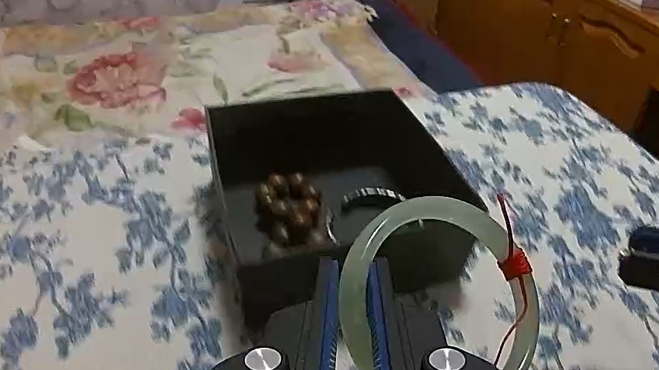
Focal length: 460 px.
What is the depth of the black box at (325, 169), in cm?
29.0
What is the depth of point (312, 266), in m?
0.200
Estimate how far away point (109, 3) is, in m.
1.727
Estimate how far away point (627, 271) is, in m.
0.172
